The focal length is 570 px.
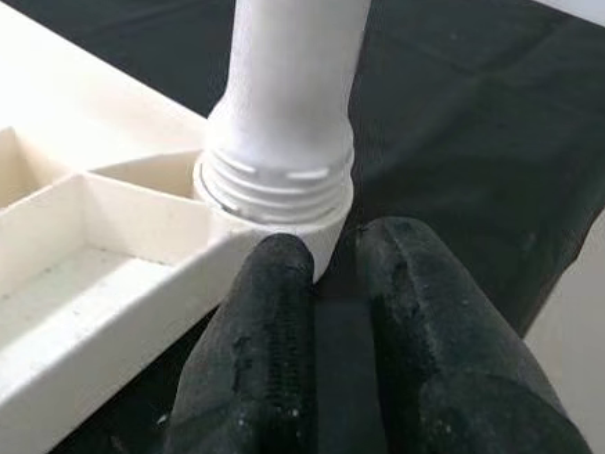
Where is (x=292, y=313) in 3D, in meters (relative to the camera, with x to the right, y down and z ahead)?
(-0.001, 0.011, 0.074)

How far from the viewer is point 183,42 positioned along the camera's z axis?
37.7 centimetres

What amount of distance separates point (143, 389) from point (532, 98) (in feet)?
1.124

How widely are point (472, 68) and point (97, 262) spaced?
32.3 cm

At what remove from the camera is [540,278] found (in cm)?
27.8

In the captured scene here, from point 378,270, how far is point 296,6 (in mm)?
102

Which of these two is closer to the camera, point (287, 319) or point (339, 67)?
point (287, 319)

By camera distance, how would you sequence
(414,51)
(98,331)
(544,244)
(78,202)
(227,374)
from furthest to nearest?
(414,51), (544,244), (78,202), (98,331), (227,374)

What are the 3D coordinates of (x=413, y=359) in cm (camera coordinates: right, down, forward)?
(1.3, 1.6, 6.8)

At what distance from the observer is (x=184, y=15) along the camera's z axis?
407mm

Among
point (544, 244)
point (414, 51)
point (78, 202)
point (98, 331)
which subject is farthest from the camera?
point (414, 51)

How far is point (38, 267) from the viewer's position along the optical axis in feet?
0.697

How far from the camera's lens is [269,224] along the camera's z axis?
0.659 feet

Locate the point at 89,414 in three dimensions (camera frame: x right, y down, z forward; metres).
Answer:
(-0.065, 0.057, 0.176)

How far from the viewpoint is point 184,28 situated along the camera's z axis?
0.392m

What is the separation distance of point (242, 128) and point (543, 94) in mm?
309

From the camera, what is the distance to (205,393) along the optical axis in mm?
64

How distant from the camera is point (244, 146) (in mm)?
192

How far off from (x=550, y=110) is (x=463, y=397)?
0.389 m

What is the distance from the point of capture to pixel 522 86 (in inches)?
16.44

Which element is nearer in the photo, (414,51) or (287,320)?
(287,320)

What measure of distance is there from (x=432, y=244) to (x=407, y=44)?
0.386m
